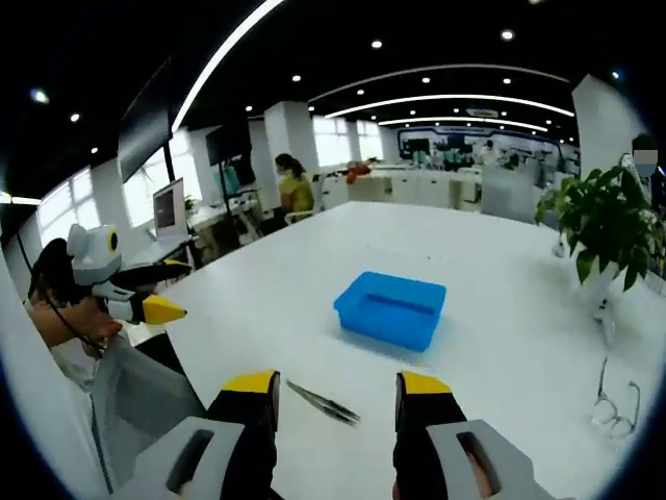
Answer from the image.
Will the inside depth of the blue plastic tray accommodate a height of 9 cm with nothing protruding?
no
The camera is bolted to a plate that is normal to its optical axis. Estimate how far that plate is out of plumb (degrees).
23
